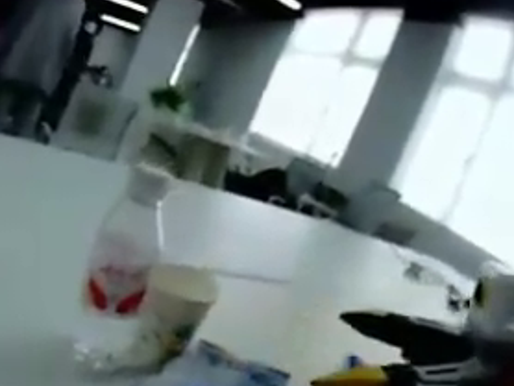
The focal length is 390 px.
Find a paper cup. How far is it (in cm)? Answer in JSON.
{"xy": [180, 294], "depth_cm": 33.8}
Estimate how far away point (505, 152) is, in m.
2.20
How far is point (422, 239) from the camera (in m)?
2.68
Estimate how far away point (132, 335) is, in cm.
31.7
